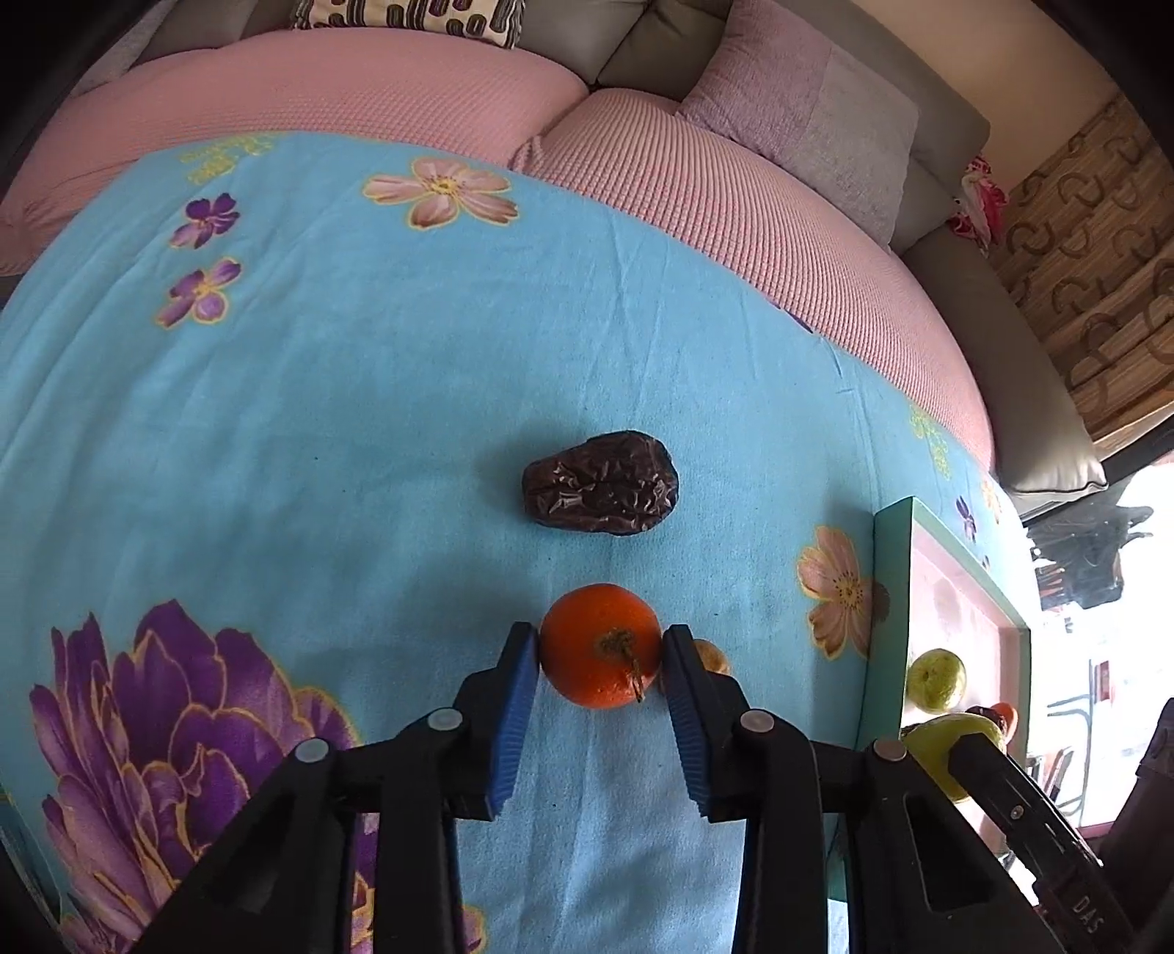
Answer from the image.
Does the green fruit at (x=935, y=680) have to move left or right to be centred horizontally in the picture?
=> Left
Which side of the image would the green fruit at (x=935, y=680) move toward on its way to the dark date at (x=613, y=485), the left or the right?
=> Left
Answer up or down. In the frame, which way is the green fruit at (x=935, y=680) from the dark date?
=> Down
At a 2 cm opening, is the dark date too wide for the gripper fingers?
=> Yes
